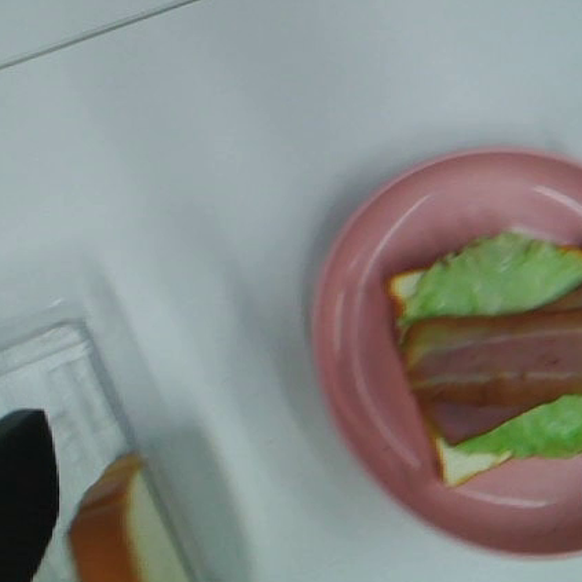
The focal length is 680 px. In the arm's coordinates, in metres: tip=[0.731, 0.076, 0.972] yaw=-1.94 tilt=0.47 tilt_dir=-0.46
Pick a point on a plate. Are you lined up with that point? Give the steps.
Plate: pixel (522, 505)
Going straight down, the gripper lands at: (289, 382)
Offset right in the image ≈ 0.121 m
Offset up in the image ≈ -0.059 m
Image right, in the arm's axes = (cos(yaw), sin(yaw)) = (cos(-1.94), sin(-1.94)) = (-0.361, -0.933)
Image up, in the arm's axes = (-sin(yaw), cos(yaw)) = (0.933, -0.361)
Move = offset right · image right + offset up · image up = 0.121 · (-0.361, -0.933) + (-0.059) · (0.933, -0.361) = (-0.099, -0.092) m
Target = tip + move = (0.731, 0.076) + (-0.099, -0.092) = (0.632, -0.016) m
Length of the move = √((-0.099)² + (-0.092)²) = 0.135 m
Lined up (within 0.02 m)? 0.135 ≥ 0.02, so no
